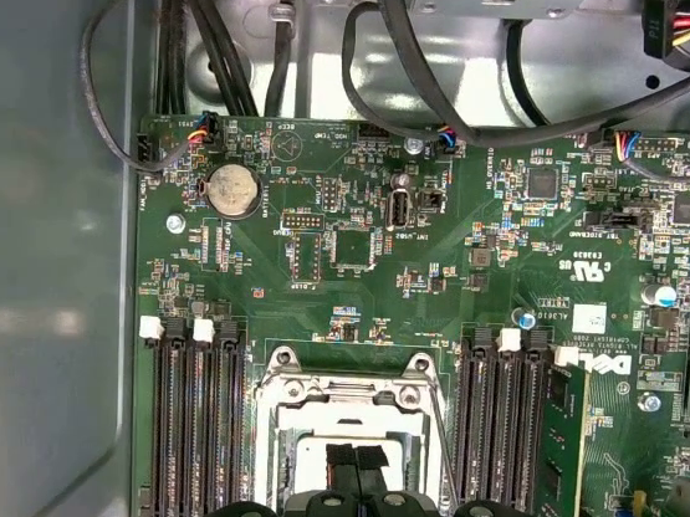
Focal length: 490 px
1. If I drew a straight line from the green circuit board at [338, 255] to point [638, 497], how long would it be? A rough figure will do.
6 inches
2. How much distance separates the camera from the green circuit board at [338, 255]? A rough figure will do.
8 inches
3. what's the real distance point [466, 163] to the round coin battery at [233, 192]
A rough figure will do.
4 inches
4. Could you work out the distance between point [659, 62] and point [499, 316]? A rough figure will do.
5 inches
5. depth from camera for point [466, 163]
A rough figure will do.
8 inches
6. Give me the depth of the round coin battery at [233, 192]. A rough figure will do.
8 inches
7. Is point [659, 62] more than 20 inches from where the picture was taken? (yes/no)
No
